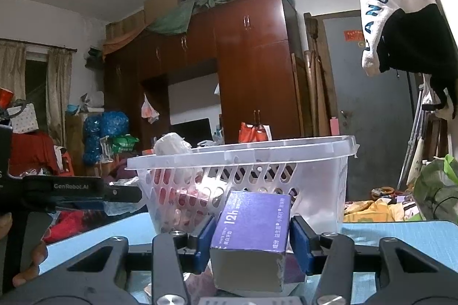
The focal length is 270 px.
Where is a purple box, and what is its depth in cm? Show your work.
Location: (253, 227)
Opposite edges: (211, 239), (286, 247)
Span in pixels = sqrt((286 - 211)**2 + (247 - 239)**2) = 75 px
Real span ~ 3.3 cm
Depth = focal length * real span / span in pixels = 270 * 3.3 / 75 = 11.9 cm
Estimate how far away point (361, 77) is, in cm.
247.0
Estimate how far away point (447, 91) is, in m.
1.04
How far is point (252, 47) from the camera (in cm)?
254.2
